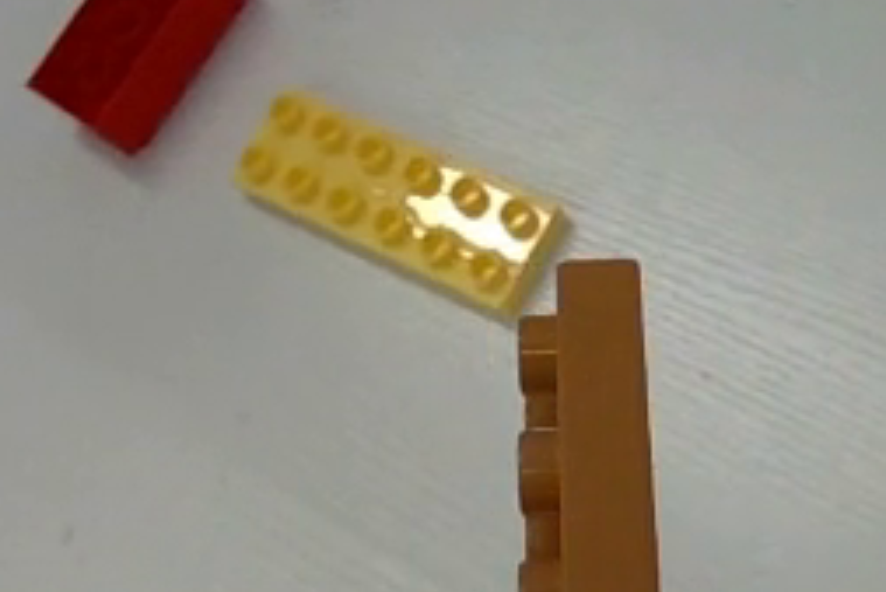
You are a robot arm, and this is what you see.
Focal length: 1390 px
Not the length, the width: how wide is the yellow lego plate at column 471, row 232? Tell me briefly.
Around 3.2 centimeters, I'd say.
Can you tell how far the yellow lego plate at column 471, row 232 is from the camera? Tell me briefly.
It's roughly 35.9 centimeters from the lens.
Depth of the red lego at column 166, row 1 from the viewer? Tell me briefly.
The depth is 39.4 centimeters.
